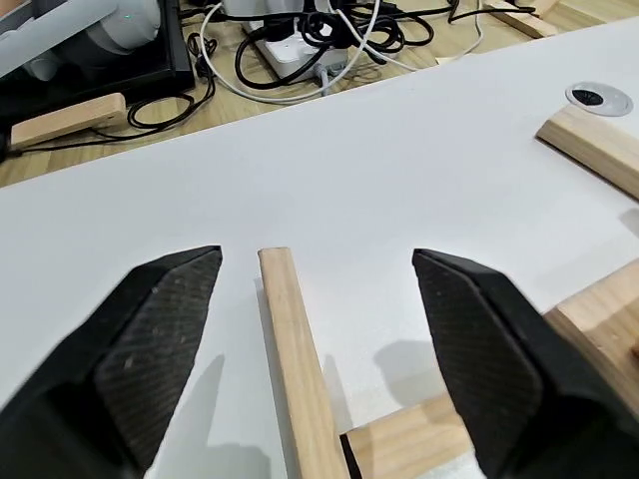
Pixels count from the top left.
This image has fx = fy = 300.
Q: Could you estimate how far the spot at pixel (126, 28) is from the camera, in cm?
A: 32.0 centimetres.
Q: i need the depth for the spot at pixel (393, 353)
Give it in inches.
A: 6.7 inches.
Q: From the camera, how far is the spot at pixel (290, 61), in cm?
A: 33.9 centimetres.
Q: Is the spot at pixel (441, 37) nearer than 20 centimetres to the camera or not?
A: No.
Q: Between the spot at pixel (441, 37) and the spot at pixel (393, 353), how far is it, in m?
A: 0.429 metres.
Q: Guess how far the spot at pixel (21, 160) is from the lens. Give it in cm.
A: 31.6 centimetres.
